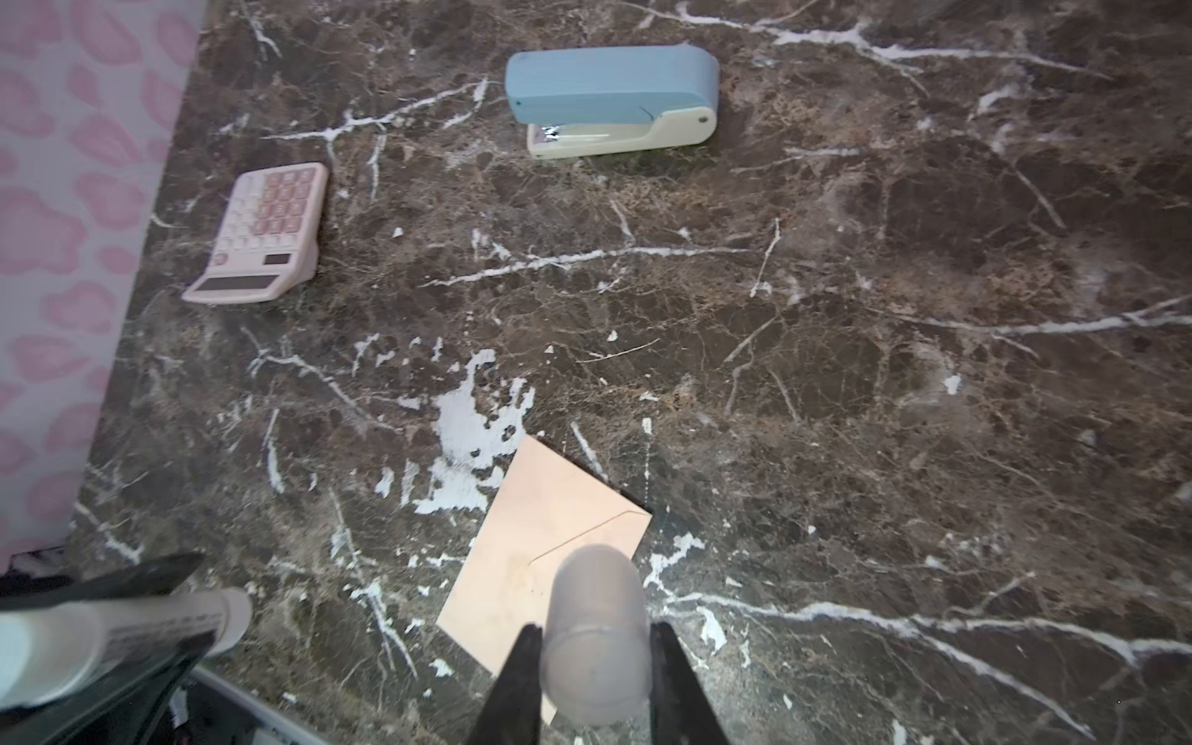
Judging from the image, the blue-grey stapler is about 14 cm long.
